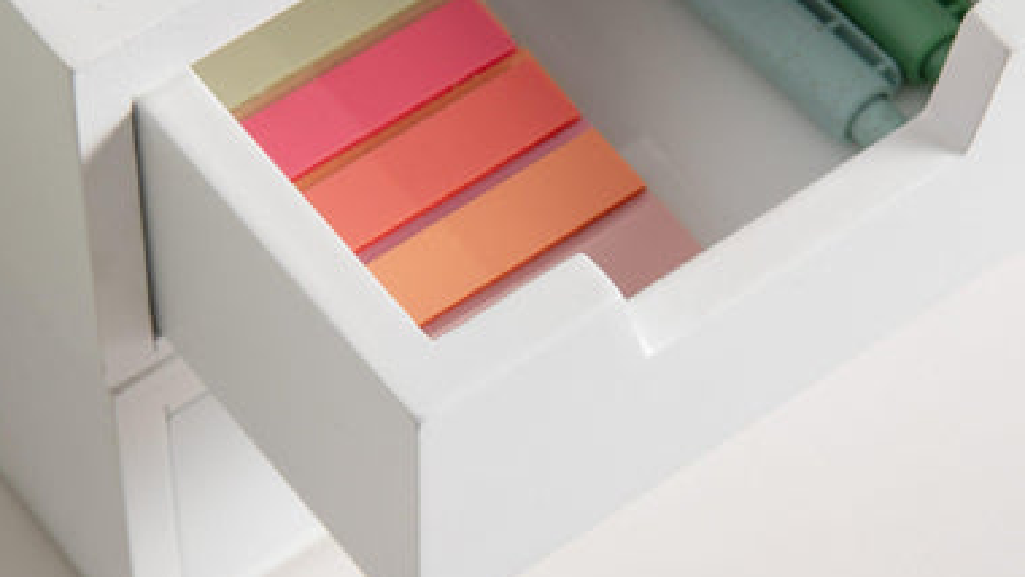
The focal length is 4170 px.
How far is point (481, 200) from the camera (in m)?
0.683
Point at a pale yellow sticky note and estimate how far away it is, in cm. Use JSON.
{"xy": [325, 25], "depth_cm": 69.2}
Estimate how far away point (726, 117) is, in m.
0.693
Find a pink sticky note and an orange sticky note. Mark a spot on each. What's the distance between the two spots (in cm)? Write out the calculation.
Pink sticky note: pixel (378, 84), depth: about 68.7 cm
Orange sticky note: pixel (505, 225), depth: about 68.1 cm
Difference in the image plane: about 3.1 cm
Depth difference = 68.7 - 68.1 = 0.6 cm
Total distance = sqrt(difference in the image plane^2 + depth difference^2) = sqrt(3.1^2 + 0.6^2) = 3.2 cm
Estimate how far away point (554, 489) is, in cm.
62.7
